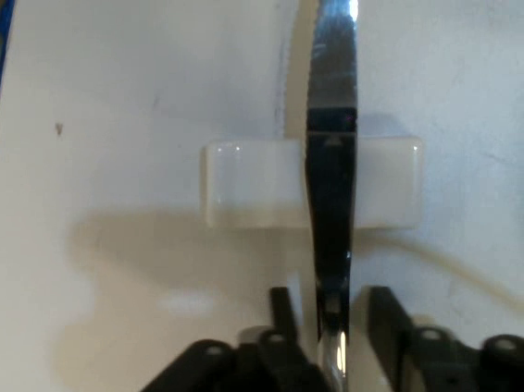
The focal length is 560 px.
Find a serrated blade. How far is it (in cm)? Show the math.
Location: (331, 219)
Endpoints: (308, 201), (353, 202)
Size in pixels = √((353 − 308)² + (202 − 201)²) = 45 px
Physical size ≈ 1.4 cm
Distance = focal length × physical size / size in pixels = 560 × 1.4 / 45 = 17.4 cm
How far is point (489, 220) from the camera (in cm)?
19.2
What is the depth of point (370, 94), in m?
0.194
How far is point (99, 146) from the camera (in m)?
0.207
